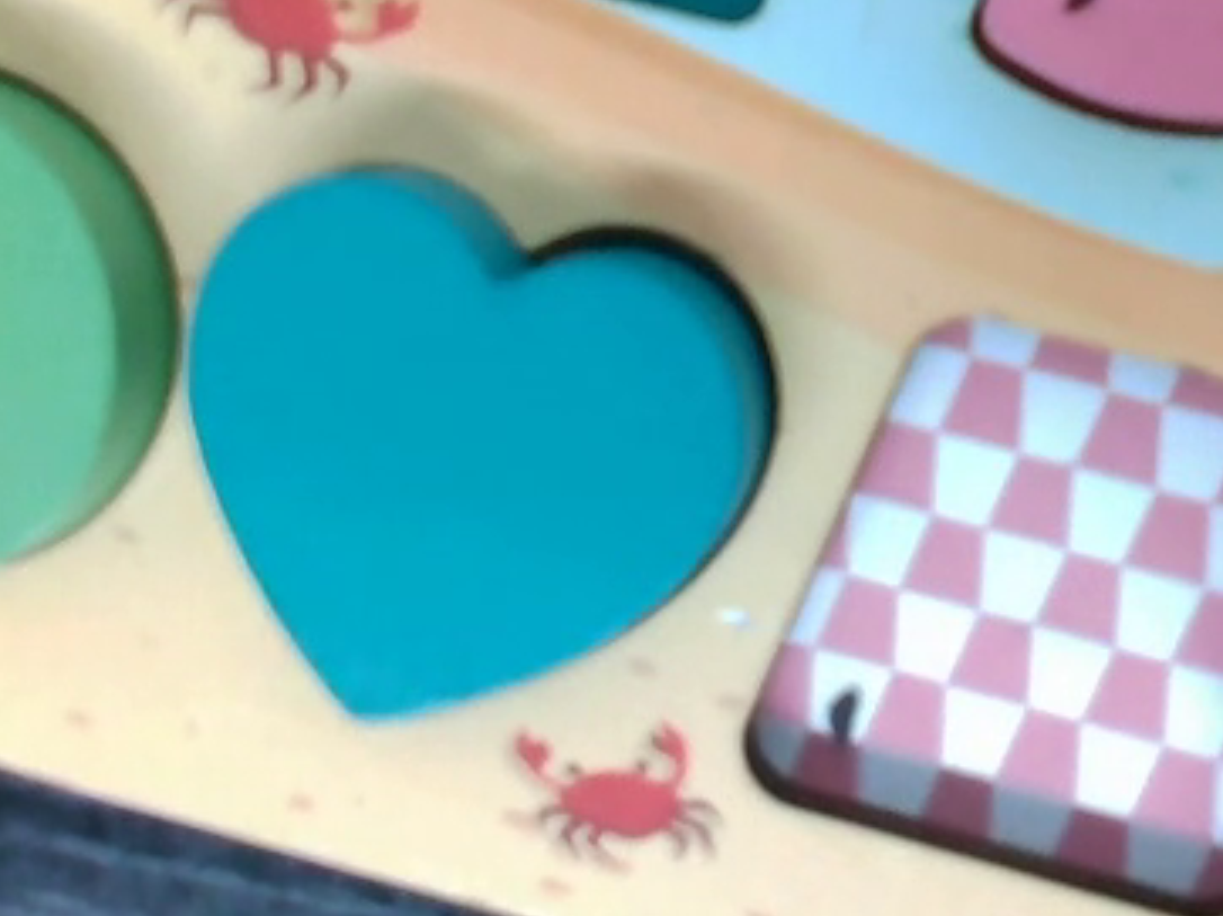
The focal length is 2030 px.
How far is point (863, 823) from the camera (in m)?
0.091
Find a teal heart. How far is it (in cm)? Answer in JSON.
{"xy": [484, 447], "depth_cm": 8.5}
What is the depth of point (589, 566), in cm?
8.6
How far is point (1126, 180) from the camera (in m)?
0.087
